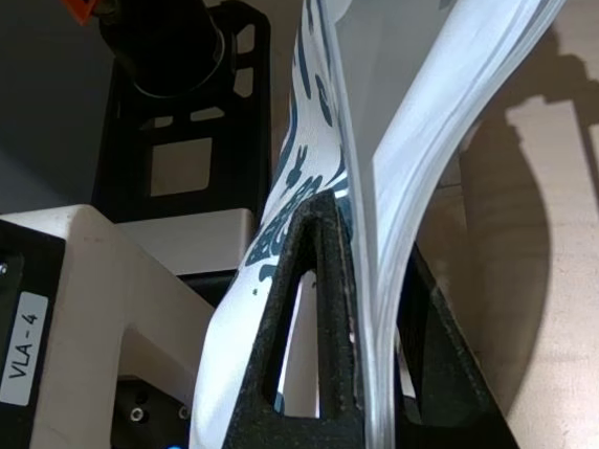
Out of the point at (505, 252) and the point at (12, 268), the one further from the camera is the point at (505, 252).
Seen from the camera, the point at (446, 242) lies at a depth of 15 in.
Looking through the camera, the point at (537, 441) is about 12 in away.
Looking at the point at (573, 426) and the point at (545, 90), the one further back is the point at (545, 90).
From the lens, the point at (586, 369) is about 12 in away.
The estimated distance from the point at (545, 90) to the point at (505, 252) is 4 in.
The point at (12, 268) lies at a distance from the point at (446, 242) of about 9 in.
